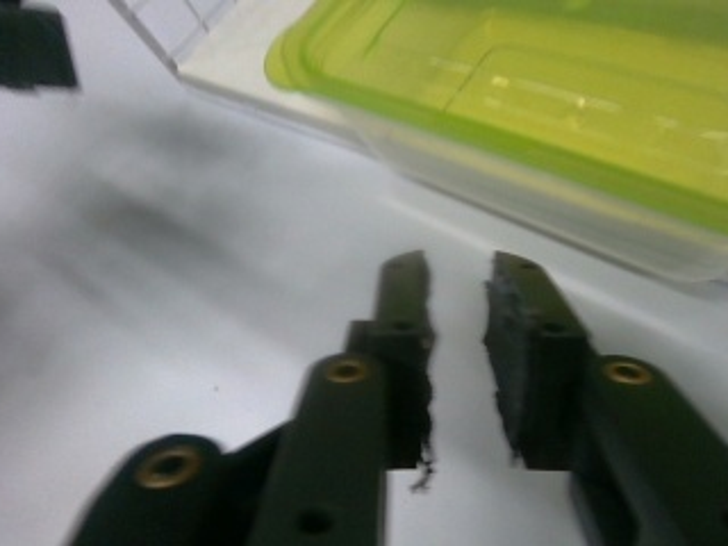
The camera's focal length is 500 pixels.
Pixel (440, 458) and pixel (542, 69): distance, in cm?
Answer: Roughly 14.4 centimeters in a straight line.
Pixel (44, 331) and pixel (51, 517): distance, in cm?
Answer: Roughly 7.9 centimeters in a straight line.
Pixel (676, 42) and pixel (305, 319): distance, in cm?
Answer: Roughly 16.6 centimeters in a straight line.
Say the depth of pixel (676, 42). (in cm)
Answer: It's 16.6 centimeters away.
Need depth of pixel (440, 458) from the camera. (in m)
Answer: Depth: 0.144 meters.
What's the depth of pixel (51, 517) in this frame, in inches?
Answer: It's roughly 7.1 inches from the lens.
